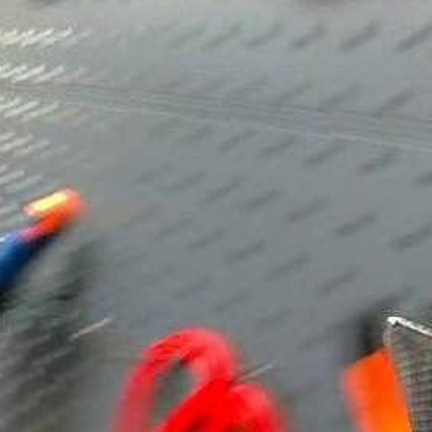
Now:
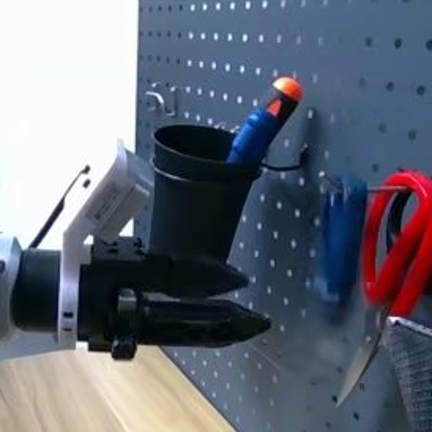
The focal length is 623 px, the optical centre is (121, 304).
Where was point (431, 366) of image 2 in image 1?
on the gripper
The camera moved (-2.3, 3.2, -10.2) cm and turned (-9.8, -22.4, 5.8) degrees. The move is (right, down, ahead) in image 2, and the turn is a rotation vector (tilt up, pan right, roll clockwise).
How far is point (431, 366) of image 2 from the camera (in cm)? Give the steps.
In image 1: it moves with the camera, so can't triangulate
Depth: about 9.1 cm
